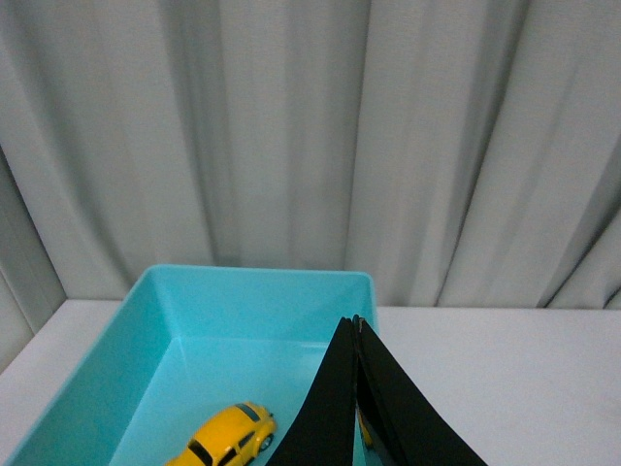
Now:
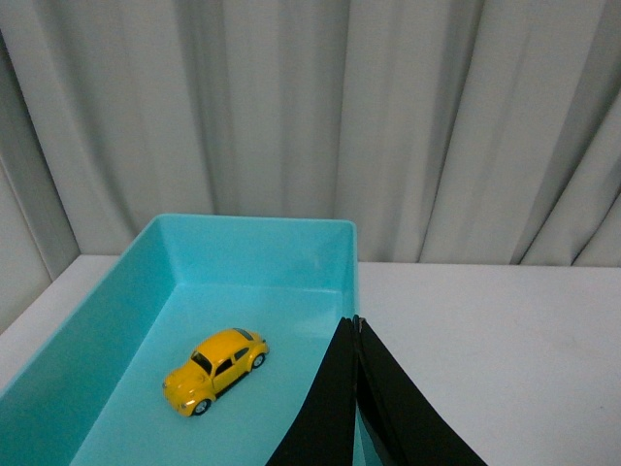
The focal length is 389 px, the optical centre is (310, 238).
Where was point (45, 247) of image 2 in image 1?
[25, 297]
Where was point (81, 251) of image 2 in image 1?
[67, 296]
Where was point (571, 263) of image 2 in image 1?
[604, 306]
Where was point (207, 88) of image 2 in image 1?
[204, 126]
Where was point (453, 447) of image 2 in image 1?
on the gripper
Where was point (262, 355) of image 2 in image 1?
[270, 436]
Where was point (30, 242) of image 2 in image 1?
[7, 294]
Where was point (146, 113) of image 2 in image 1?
[135, 154]
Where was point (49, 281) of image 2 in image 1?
[31, 334]
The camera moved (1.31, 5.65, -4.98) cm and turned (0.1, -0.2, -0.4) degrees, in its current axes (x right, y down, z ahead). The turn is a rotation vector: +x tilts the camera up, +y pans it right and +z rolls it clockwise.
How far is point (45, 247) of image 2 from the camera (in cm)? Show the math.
Match in image 1: (25, 297)
Lens distortion: small
Corrected for the turn = (25, 297) rotated by (-0.1, 0.2, 0.4) degrees = (27, 296)
Parallax in y = 296 - 247 = 49 px
Pixels from centre = 296 - 238 = 58 px
Depth = (focal length · move down - pixels from centre · move ahead) / parallax = (389 · 5.65 - 58 · (-4.98)) / 49 = (2197.85 - (-288.84)) / 49 = 2486.69 / 49 = 50.7 cm
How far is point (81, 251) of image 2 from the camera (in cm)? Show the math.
Match in image 1: (67, 296)
Lens distortion: small
Corrected for the turn = (67, 296) rotated by (-0.1, 0.2, 0.4) degrees = (68, 295)
Parallax in y = 295 - 251 = 44 px
Pixels from centre = 295 - 238 = 57 px
Depth = (focal length · move down - pixels from centre · move ahead) / parallax = (389 · 5.65 - 57 · (-4.98)) / 44 = (2197.85 - (-283.86)) / 44 = 2481.71 / 44 = 56.4 cm
